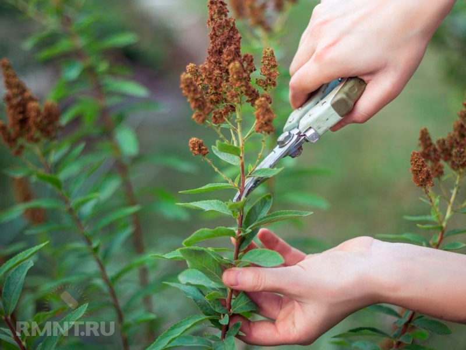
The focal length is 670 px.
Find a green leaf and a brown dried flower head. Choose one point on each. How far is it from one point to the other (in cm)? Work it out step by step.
Green leaf: pixel (279, 217), depth ≈ 55.0 cm
Brown dried flower head: pixel (268, 70), depth ≈ 55.5 cm
Difference in the image plane ≈ 12.1 cm
Depth difference = 55.5 - 55.0 = 0.5 cm
Straight-line distance = √(difference in the image plane² + depth difference²) = √(12.1² + 0.5²) = 12.1 cm
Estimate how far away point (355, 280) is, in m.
0.570
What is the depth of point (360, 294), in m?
0.574
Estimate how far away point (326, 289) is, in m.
0.571
